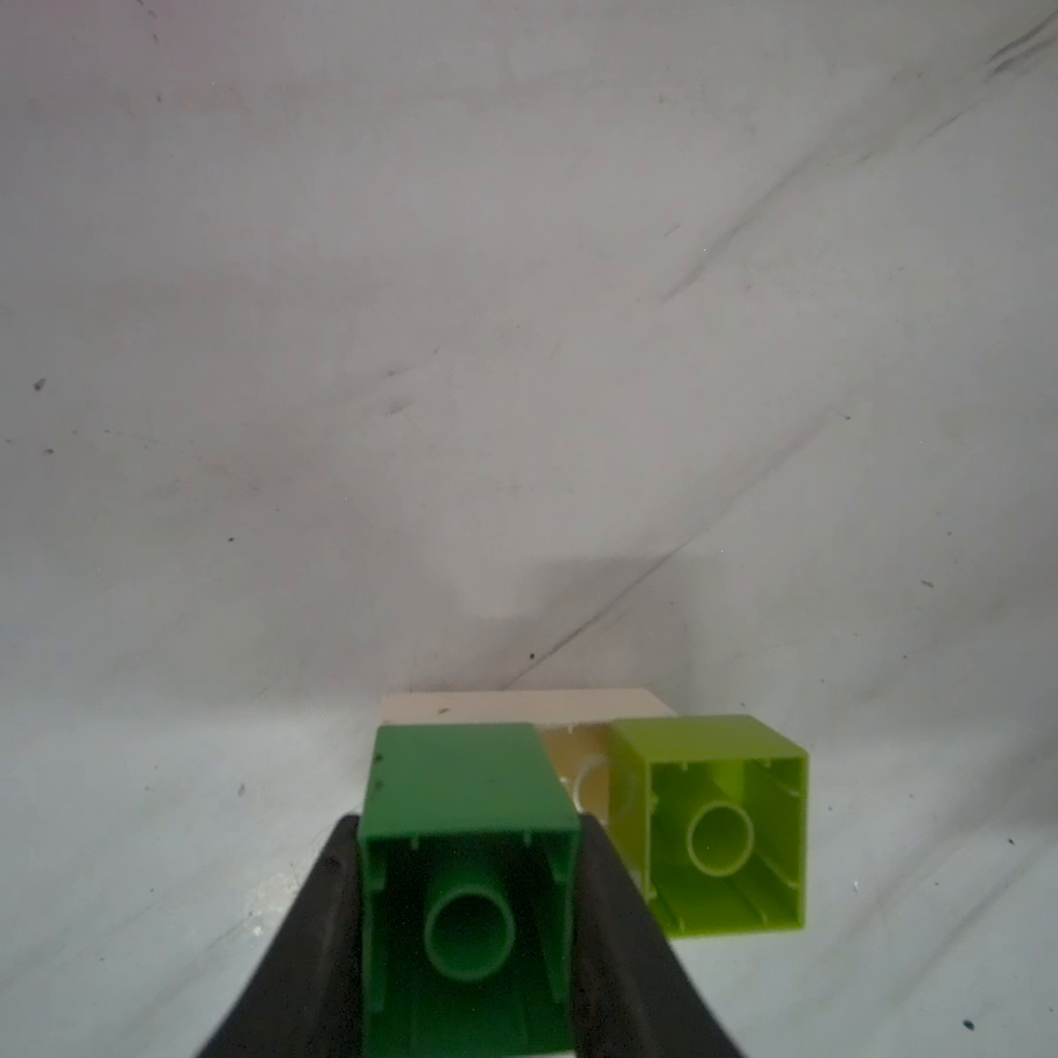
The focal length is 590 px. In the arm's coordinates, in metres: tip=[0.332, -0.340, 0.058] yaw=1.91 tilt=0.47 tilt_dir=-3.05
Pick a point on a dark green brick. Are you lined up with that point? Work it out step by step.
Dark green brick: at (457, 778)
Going straight down, the gripper lands at: (473, 852)
Error right in the image ≈ -0.002 m
Error up in the image ≈ 0.011 m
Image right, in the arm's axes = (cos(yaw), sin(yaw)) = (cos(1.91), sin(1.91)) = (-0.333, 0.943)
Image up, in the arm's axes = (-sin(yaw), cos(yaw)) = (-0.943, -0.333)
Move = error right × image right + error up × image up = -0.002 × (-0.333, 0.943) + 0.011 × (-0.943, -0.333) = (-0.010, -0.006) m
New position = tip + move = (0.332, -0.340) + (-0.010, -0.006) = (0.322, -0.346) m
Distance to move = √((-0.010)² + (-0.006)²) = 0.012 m
Lined up (within 0.02 m)? 0.012 < 0.02, so yes
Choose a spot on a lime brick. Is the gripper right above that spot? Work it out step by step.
Lime brick: at (715, 823)
Going straight down, the gripper lands at: (473, 852)
Error right in the image ≈ 0.046 m
Error up in the image ≈ -0.004 m
Image right, in the arm's axes = (cos(yaw), sin(yaw)) = (cos(1.91), sin(1.91)) = (-0.333, 0.943)
Image up, in the arm's axes = (-sin(yaw), cos(yaw)) = (-0.943, -0.333)
Move = error right × image right + error up × image up = 0.046 × (-0.333, 0.943) + (-0.004) × (-0.943, -0.333) = (-0.012, 0.045) m
New position = tip + move = (0.332, -0.340) + (-0.012, 0.045) = (0.320, -0.295) m
Distance to move = √((-0.012)² + 0.045²) = 0.047 m
Lined up (within 0.02 m)? 0.047 ≥ 0.02, so no
